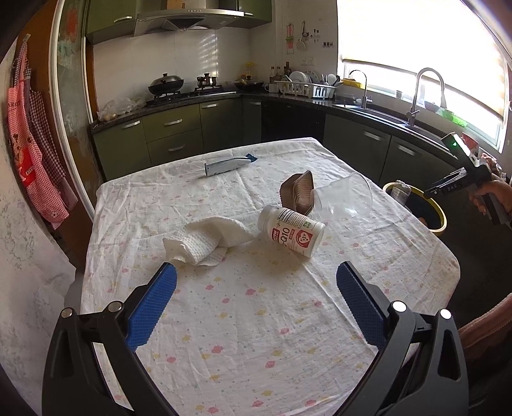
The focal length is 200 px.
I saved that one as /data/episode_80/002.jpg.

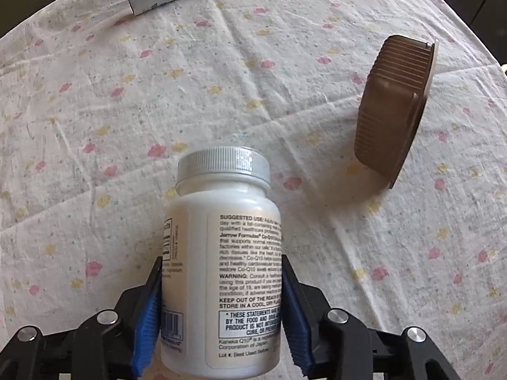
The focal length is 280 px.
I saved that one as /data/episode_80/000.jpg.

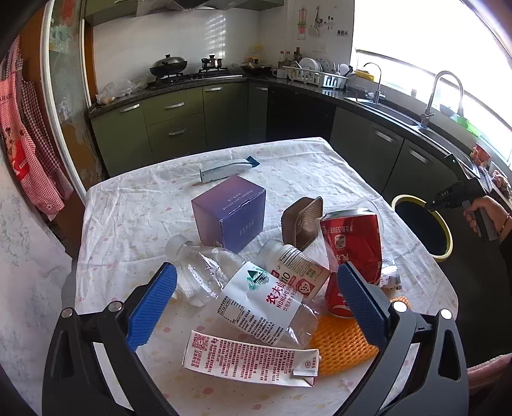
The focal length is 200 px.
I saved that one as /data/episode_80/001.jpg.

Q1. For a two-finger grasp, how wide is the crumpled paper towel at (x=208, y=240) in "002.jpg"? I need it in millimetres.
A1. about 61 millimetres

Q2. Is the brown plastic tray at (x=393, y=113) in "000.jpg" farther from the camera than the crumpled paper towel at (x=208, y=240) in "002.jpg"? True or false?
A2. false

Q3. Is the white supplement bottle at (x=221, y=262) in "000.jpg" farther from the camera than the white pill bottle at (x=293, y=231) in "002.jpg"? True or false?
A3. false

